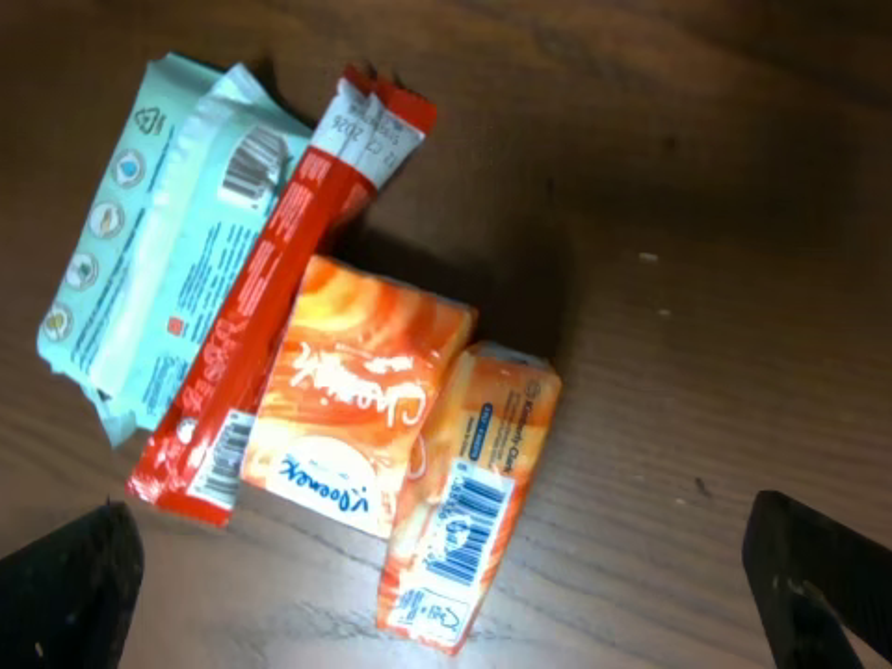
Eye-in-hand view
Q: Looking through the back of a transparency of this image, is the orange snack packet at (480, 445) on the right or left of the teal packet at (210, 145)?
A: left
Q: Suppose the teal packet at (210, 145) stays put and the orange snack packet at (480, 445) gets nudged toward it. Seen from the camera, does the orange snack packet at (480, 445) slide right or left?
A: left
